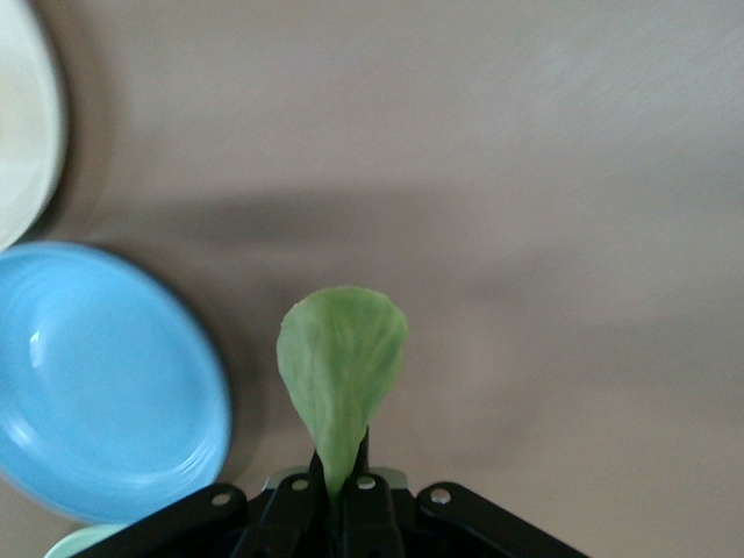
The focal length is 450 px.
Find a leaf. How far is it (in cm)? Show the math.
Location: (342, 337)
Opposite edges: (278, 359), (377, 407)
Apparent size = sqrt((377 - 278)^2 + (407 - 359)^2) = 110 px
True size ≈ 3.6 cm
Depth = focal length * true size / apparent size = 450 * 3.6 / 110 = 14.7 cm
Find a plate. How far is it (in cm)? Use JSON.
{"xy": [114, 400], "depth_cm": 30.4}
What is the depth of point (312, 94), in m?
0.233
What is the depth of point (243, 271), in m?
0.266
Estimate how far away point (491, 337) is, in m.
0.252
